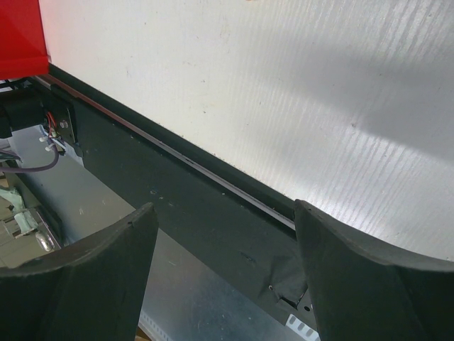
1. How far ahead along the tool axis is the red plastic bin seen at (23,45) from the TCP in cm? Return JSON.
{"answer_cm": 30.0}
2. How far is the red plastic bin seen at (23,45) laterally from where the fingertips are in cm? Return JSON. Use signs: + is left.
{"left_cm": 28.5}
